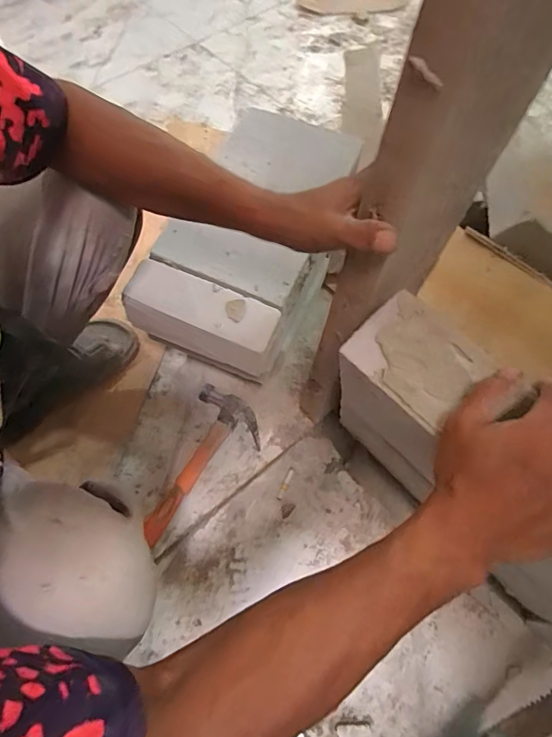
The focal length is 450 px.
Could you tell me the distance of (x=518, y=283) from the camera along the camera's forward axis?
77.3cm

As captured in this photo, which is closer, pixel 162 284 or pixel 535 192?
pixel 162 284

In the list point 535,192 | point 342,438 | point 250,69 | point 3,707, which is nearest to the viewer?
point 3,707

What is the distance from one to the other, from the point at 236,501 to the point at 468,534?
0.444 metres

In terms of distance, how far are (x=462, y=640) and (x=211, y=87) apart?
1.219 metres

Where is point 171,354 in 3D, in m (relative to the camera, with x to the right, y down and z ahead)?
(-0.183, -0.025, 0.771)

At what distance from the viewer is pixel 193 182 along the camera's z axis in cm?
37.7

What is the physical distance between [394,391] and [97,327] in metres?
0.570

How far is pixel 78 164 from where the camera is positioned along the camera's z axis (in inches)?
15.51

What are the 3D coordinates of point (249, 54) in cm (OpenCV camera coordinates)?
(-7.2, -80.8, 112.4)

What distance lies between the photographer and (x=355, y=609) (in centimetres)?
27.6

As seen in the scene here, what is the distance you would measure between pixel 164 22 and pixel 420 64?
129.8cm

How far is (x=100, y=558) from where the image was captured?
0.967 feet

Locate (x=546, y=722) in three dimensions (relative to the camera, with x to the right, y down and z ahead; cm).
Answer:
(29.5, 38.7, 51.2)

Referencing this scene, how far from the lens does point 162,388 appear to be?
2.448ft

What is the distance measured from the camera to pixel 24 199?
42.0cm

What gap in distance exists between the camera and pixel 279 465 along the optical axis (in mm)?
699

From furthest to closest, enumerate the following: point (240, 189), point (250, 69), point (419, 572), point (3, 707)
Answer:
1. point (250, 69)
2. point (240, 189)
3. point (419, 572)
4. point (3, 707)

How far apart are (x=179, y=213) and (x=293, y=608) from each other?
334 millimetres

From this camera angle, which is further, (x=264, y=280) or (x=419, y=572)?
(x=264, y=280)

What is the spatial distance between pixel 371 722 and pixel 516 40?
2.269ft

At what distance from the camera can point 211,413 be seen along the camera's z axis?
2.401ft
